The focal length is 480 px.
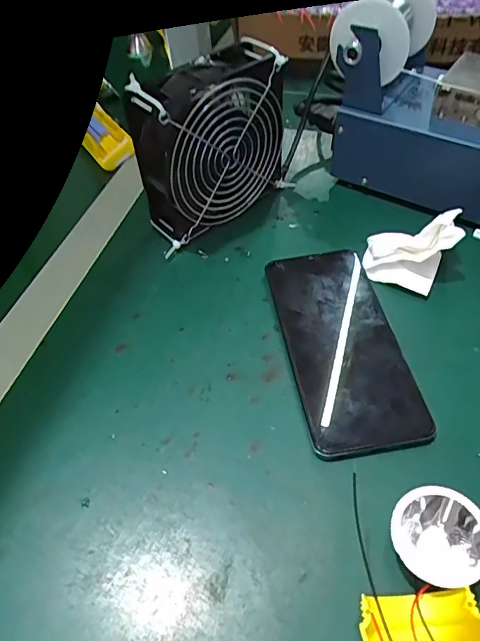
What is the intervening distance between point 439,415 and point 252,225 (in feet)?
0.710

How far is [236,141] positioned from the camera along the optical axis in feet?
1.233

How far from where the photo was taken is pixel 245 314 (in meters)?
0.356

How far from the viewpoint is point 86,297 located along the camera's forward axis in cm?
37.7

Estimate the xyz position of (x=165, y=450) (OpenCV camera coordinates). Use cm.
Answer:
(-4.5, 7.8, 29.1)

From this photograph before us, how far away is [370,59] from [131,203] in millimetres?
231

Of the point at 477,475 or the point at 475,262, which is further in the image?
the point at 475,262

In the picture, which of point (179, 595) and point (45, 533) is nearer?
point (179, 595)

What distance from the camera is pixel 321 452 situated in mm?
284

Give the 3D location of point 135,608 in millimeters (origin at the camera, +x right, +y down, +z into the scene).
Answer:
(-52, 144, 240)

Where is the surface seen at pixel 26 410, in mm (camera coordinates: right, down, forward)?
(-137, 58, 310)

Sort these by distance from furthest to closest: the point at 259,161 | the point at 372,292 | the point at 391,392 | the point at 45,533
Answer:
the point at 259,161
the point at 372,292
the point at 391,392
the point at 45,533

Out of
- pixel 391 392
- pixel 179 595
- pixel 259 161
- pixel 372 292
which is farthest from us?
pixel 259 161

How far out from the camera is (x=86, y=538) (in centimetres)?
26.3

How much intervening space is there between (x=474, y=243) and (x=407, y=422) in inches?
7.36

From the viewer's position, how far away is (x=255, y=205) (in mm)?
423

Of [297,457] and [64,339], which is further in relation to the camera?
[64,339]

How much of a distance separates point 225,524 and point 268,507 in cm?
2.6

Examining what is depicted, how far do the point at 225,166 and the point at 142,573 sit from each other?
28.7 cm

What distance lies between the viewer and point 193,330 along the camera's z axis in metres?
0.352

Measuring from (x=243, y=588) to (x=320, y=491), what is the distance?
6.6 centimetres

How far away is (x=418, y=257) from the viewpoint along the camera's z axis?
1.174 ft

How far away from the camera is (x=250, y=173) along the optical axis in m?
0.403
